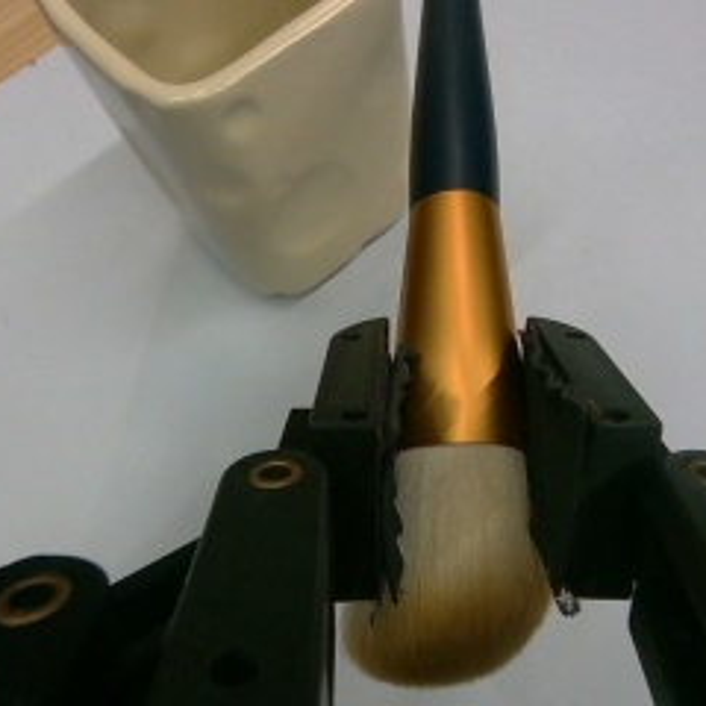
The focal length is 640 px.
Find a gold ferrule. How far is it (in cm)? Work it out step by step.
Position in the image: (454, 319)
Opposite edges: (401, 320), (513, 320)
Apparent size = 513 - 401 = 112 px
True size ~ 1.8 cm
Depth = focal length * true size / apparent size = 640 * 1.8 / 112 = 10.3 cm
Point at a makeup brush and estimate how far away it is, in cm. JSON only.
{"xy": [425, 639], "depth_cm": 8.1}
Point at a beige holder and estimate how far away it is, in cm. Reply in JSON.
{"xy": [251, 89], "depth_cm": 15.6}
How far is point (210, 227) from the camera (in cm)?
20.6
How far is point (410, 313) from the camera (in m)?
0.106
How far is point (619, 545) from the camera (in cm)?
7.8
